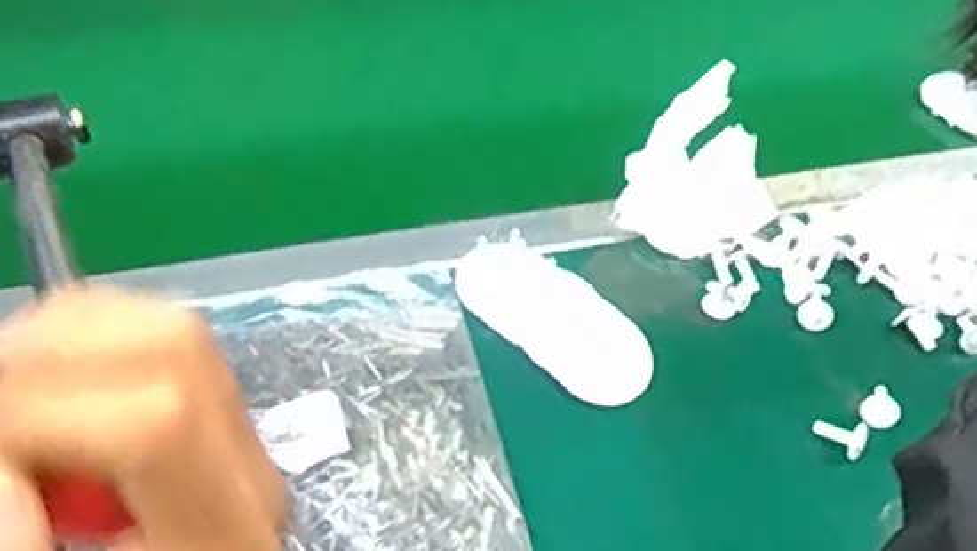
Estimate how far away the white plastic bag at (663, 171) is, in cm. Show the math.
Endpoints: (704, 74), (752, 233)
Physical span: about 11.2 cm
Span in pixels = sqrt((752 - 704)^2 + (233 - 74)^2) = 166 px
Focal length: about 1020 px
Distance = focal length * physical span / span in pixels = 1020 * 11.2 / 166 = 68.8 cm
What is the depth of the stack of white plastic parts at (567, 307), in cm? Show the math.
Endpoints: (469, 251), (644, 392)
Physical span: about 13.9 cm
Span in pixels = sqrt((644 - 469)^2 + (392 - 251)^2) = 225 px
Distance = focal length * physical span / span in pixels = 1020 * 13.9 / 225 = 63.0 cm
